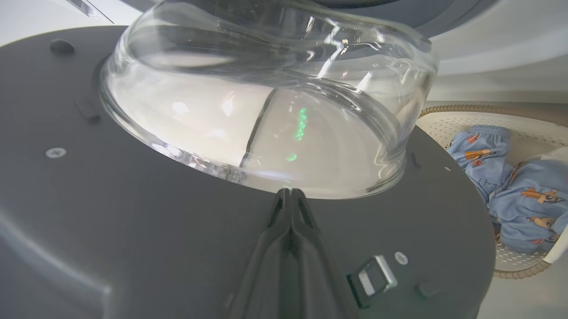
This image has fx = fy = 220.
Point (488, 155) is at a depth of 0.367 m.
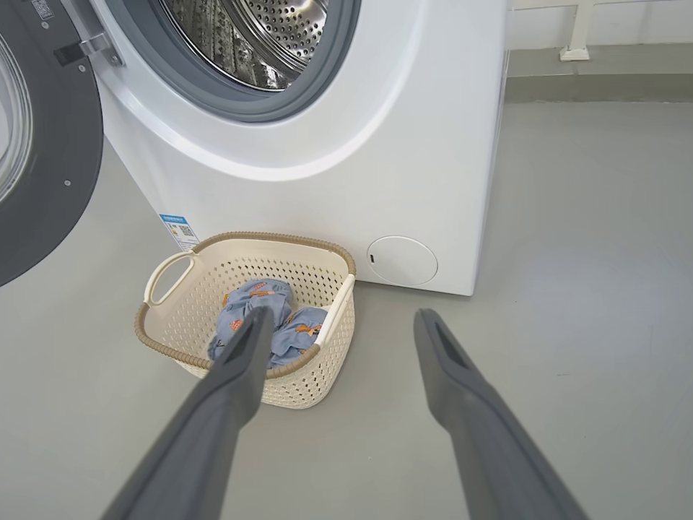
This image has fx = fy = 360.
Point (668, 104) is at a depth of 0.871 m.
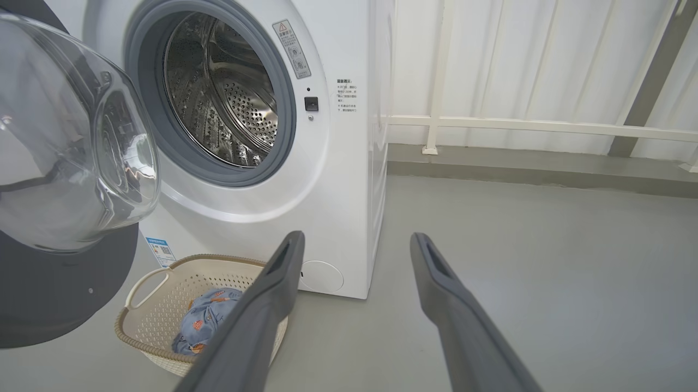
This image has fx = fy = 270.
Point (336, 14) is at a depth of 0.349 m.
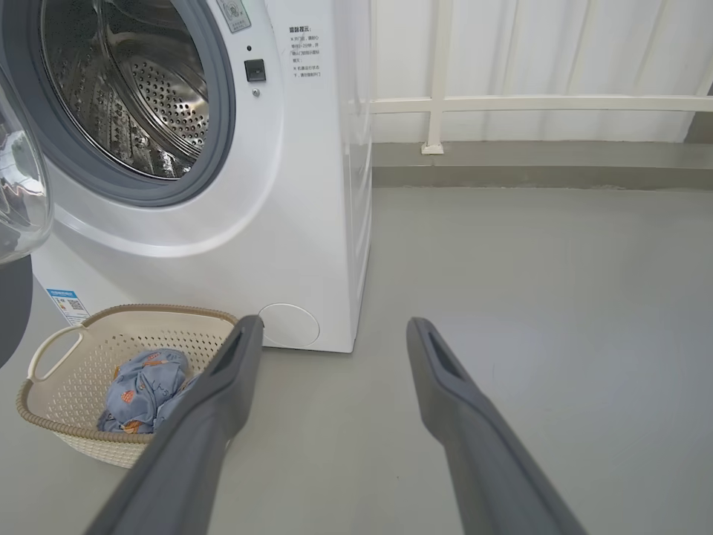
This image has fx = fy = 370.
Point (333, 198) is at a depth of 0.455 m.
